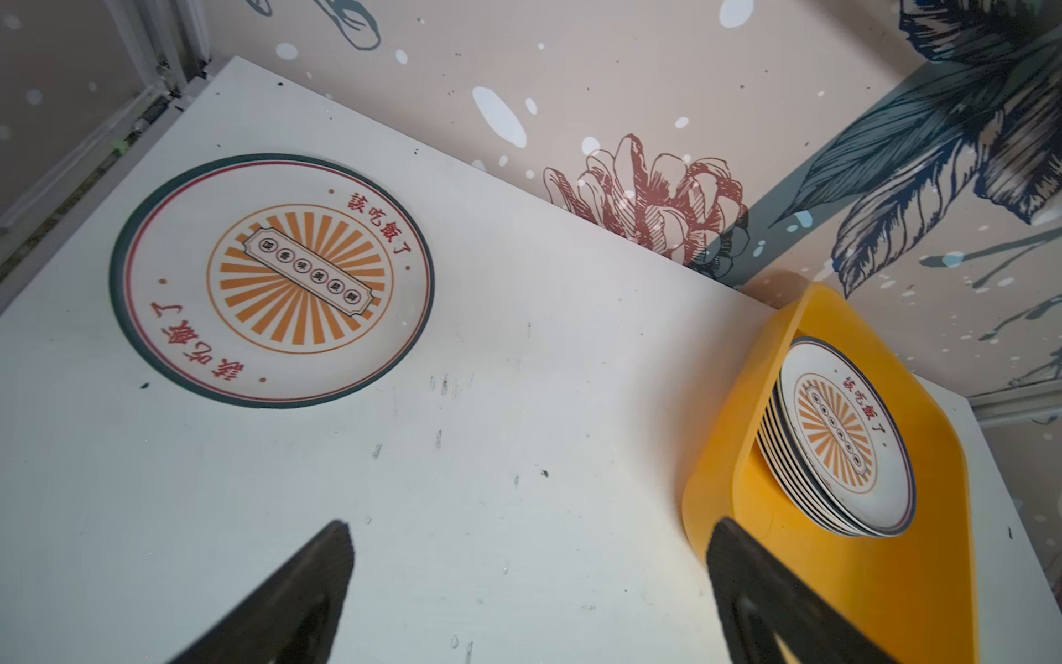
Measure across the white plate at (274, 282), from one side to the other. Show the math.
Real size ~ 18.3 cm
Opposite edges: (272, 154), (272, 406)
Size in the image = 406 - 154 = 252 px
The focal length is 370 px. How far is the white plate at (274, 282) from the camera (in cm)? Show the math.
Distance from the camera = focal length * real size / size in the image = 370 * 18.3 / 252 = 26.9 cm
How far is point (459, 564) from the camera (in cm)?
23.6
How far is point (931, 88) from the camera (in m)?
0.299
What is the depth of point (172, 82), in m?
0.318
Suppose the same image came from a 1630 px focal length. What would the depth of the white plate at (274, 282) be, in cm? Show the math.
Distance from the camera = focal length * real size / size in the image = 1630 * 18.3 / 252 = 118.4 cm
